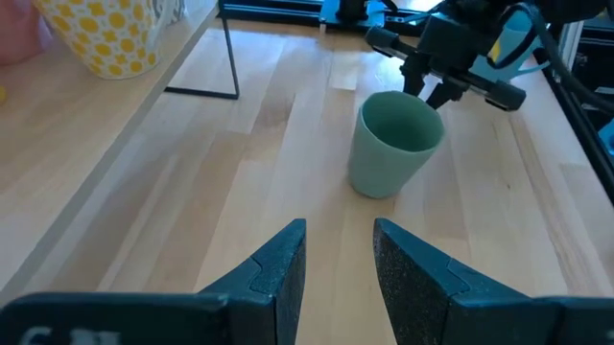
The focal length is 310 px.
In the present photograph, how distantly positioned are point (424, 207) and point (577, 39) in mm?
447

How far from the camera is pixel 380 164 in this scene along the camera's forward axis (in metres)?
0.32

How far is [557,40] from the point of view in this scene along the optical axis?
55.0 cm

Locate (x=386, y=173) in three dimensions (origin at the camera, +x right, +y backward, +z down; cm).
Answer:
(8.2, -33.3, -0.2)

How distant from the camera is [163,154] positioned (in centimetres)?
41.7

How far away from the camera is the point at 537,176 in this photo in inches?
16.03

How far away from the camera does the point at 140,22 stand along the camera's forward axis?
9.78 inches

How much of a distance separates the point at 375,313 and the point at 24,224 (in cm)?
28.2

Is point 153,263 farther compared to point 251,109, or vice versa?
point 251,109

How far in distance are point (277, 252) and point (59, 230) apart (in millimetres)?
187

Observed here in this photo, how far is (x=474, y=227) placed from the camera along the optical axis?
1.177 ft

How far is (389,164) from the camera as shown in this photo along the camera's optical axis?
318 mm

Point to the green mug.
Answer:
[389,144]

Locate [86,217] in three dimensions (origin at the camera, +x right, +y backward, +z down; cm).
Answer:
(-25.9, -35.7, 4.8)

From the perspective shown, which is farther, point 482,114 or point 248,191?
point 482,114

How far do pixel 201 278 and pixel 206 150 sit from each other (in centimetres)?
17.7

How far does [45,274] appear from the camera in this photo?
1.037 feet

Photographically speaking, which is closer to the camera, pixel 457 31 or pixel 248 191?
pixel 457 31
